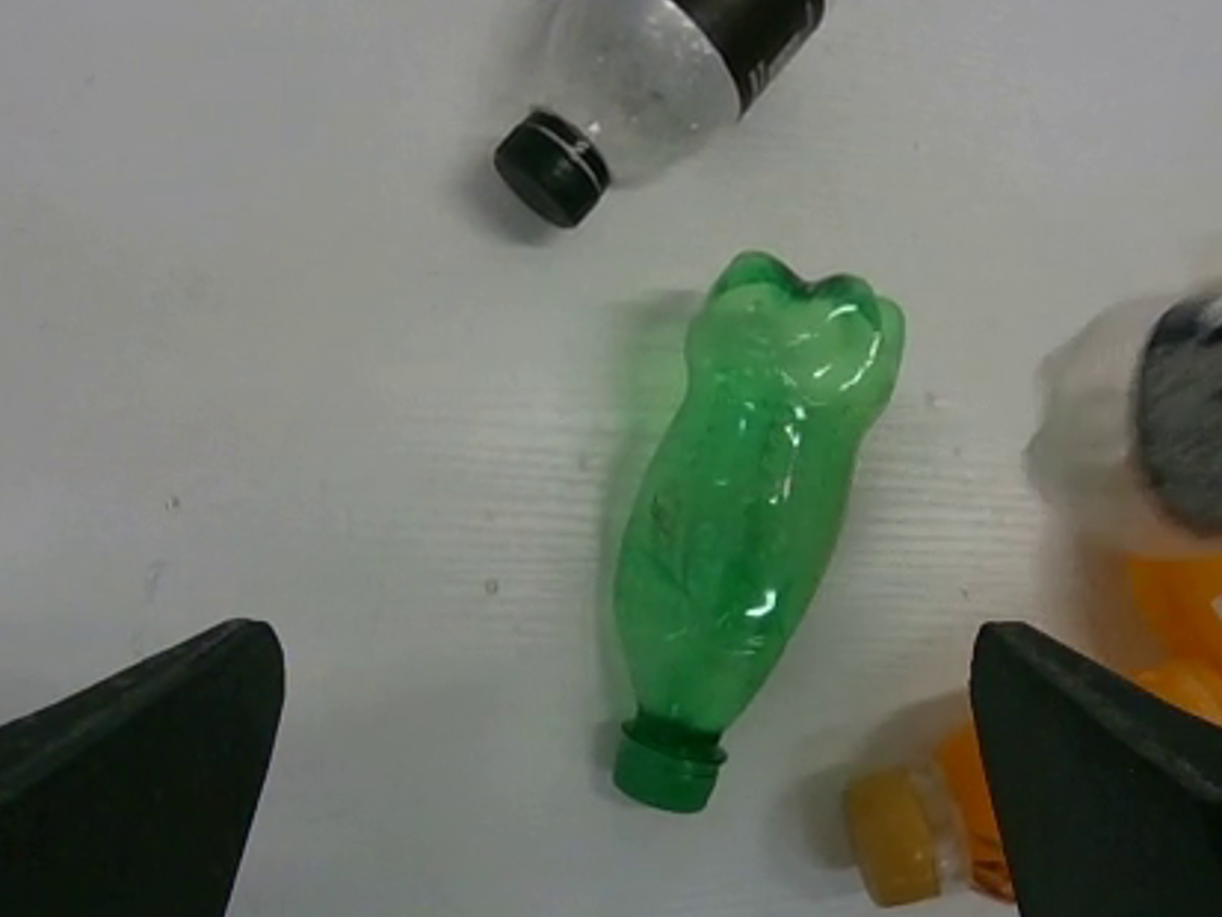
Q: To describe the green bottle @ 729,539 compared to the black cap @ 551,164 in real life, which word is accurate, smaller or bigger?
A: bigger
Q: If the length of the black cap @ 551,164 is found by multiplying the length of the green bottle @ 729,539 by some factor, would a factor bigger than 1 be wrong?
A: yes
